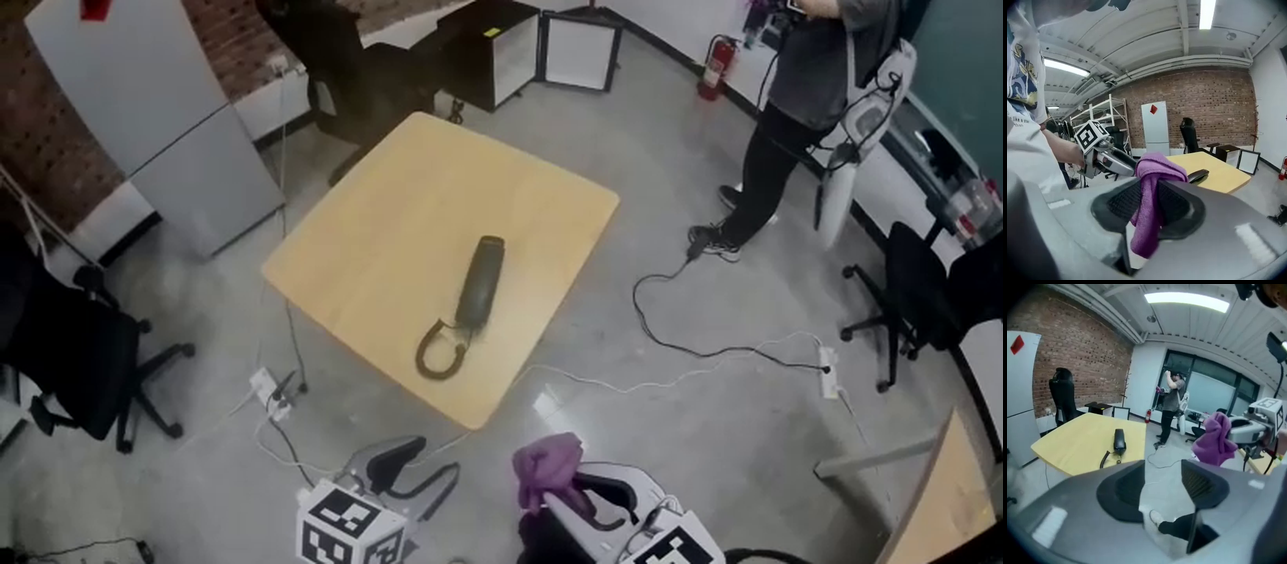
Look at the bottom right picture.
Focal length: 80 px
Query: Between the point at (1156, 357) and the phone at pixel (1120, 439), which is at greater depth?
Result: point at (1156, 357)
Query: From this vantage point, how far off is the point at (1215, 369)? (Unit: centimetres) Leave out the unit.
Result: 172.2
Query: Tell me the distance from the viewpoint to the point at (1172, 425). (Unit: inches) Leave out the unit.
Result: 99.8
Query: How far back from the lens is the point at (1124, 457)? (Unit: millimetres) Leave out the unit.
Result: 359
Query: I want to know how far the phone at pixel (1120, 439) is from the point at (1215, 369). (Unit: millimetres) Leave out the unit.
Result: 3142
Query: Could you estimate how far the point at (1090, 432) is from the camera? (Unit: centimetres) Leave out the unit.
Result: 47.4
